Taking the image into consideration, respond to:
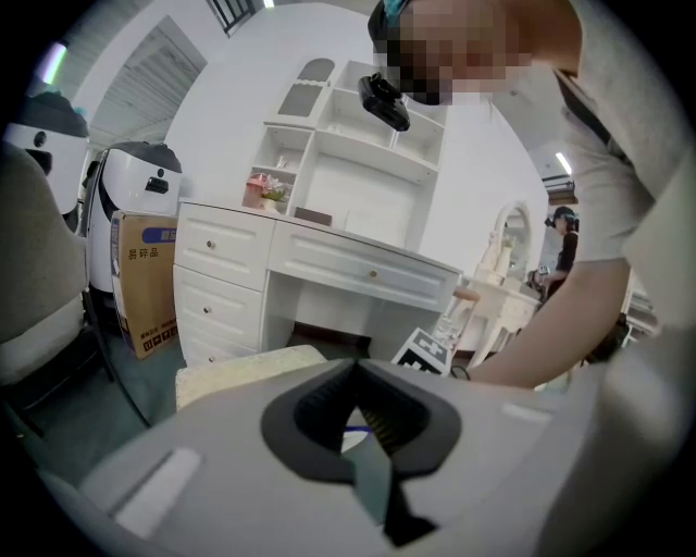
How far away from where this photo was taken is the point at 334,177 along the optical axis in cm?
96.0

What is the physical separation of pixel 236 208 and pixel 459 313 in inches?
57.11

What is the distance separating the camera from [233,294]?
462 millimetres

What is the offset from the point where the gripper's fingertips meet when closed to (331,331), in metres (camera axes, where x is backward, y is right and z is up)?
(-1.081, -0.170, -0.343)

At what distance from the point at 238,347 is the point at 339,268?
1.569 feet

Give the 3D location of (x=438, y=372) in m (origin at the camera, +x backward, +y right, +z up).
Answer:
(-0.168, 0.104, -0.113)

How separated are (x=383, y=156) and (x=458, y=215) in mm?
726

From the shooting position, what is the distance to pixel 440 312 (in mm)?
548

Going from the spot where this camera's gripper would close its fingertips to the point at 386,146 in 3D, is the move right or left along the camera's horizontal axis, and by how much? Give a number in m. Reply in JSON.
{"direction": "right", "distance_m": 0.192}

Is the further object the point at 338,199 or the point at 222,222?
the point at 338,199

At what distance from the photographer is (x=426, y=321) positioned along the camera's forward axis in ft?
2.038

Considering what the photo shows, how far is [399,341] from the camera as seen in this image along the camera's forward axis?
79.8 centimetres

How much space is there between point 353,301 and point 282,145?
46.16 inches

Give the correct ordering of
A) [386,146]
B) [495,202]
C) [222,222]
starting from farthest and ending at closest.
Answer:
[495,202] > [386,146] > [222,222]

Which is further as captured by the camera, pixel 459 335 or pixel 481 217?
pixel 481 217

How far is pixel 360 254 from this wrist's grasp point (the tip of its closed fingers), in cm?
37.8

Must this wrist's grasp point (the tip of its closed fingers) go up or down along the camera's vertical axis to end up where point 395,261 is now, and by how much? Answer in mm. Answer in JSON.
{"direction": "up", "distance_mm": 104}

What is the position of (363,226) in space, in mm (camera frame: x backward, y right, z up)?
(-1034, 72, 338)

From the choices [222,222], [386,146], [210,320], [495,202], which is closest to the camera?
[222,222]

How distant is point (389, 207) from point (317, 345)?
109.3cm

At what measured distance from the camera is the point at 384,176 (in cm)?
98.1

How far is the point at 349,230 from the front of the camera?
102.7cm

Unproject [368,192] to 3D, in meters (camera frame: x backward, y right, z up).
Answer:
(-0.996, 0.101, 0.569)

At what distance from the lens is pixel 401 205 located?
1.027m

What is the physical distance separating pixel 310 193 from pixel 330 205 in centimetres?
15.1

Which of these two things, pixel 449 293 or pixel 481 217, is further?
pixel 481 217

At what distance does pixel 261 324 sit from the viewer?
1.648ft
